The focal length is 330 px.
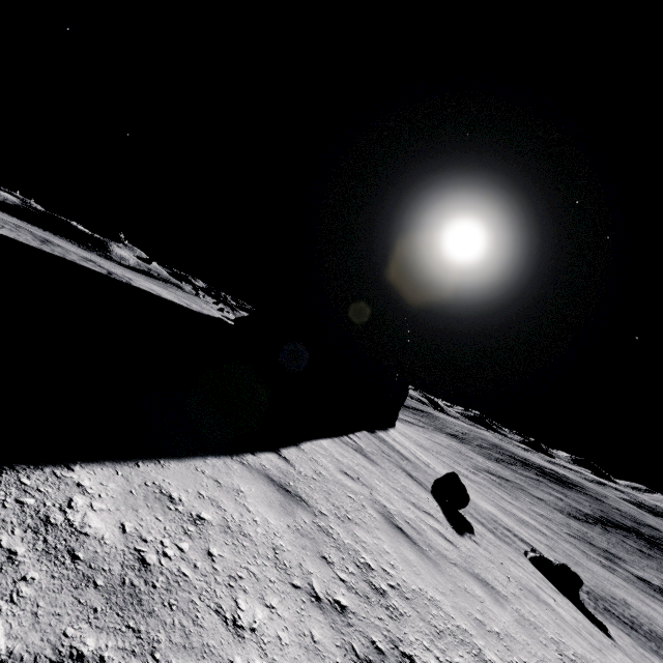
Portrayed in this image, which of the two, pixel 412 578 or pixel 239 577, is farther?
pixel 412 578

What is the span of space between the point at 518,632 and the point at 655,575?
3736cm

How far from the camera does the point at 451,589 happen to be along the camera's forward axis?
447cm

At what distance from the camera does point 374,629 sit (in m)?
2.71

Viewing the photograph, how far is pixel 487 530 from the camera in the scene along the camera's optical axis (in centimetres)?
1166

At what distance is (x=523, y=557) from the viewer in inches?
457

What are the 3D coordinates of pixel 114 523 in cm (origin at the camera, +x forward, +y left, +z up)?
(201, 131, -116)

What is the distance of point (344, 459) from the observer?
7512 mm

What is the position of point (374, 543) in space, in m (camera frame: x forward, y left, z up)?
(4.29, -0.56, -2.74)

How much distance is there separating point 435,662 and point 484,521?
13.1 metres

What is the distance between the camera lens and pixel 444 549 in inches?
235

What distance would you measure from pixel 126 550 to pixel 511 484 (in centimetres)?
4492

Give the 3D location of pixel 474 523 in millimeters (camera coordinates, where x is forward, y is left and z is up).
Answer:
(11094, -4802, -6431)

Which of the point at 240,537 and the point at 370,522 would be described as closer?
the point at 240,537

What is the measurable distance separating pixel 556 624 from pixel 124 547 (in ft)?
25.9

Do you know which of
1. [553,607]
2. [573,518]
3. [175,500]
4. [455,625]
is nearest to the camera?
[175,500]

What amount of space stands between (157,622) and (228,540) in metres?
0.91

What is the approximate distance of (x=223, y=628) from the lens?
72.7 inches

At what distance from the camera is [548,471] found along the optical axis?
187 ft

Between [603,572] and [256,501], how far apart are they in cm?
2868

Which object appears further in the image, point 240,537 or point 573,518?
point 573,518

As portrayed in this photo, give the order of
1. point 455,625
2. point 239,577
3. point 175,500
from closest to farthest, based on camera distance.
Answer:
point 239,577 → point 175,500 → point 455,625

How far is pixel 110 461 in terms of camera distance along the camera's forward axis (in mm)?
2482
